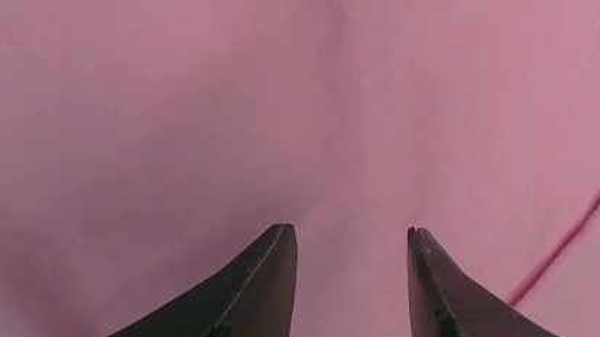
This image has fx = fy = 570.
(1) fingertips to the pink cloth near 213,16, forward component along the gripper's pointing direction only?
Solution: Close to 6.2 centimeters.
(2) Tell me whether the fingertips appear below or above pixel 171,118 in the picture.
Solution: In the picture, the fingertips are below pixel 171,118.
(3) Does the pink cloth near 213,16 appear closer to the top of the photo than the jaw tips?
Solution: Yes.
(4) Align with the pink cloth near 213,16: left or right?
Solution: Should be left.
